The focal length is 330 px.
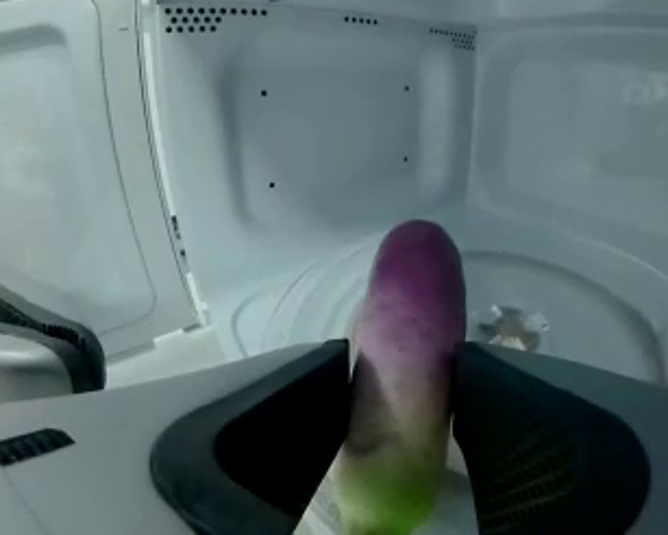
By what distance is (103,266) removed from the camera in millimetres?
195

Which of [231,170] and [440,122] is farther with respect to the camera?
[440,122]

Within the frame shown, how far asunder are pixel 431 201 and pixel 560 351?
194 mm

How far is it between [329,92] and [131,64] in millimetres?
129

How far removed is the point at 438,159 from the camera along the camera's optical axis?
0.949 feet

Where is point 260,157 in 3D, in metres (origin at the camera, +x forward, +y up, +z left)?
(0.214, 0.072, 0.051)

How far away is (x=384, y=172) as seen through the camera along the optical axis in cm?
27.7

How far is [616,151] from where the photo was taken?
0.581 ft

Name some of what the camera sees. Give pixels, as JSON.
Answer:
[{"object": "eggplant", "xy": [410, 362]}, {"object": "glass turntable", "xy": [571, 320]}]

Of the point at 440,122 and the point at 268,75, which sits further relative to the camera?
the point at 440,122

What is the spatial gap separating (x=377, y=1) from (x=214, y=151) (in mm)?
141

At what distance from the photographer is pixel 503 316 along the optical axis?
0.17 m

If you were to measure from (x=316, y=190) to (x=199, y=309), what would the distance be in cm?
12.2

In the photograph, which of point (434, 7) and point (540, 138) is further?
point (540, 138)

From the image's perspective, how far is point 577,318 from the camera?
165mm

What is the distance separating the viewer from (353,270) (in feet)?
0.78

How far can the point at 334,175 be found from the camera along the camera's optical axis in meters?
0.25

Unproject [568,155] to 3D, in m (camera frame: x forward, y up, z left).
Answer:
(0.213, 0.084, -0.191)
